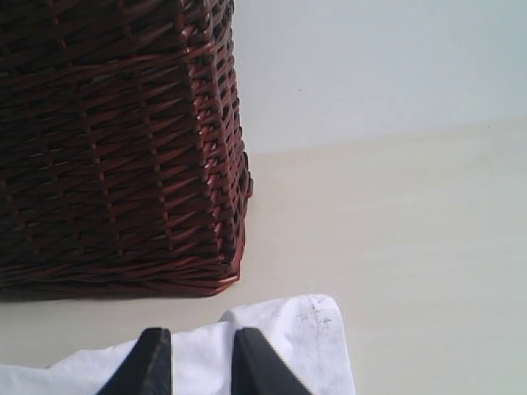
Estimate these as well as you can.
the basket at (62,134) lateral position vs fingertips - left 0.099 m
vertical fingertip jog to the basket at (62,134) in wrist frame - up 0.006 m
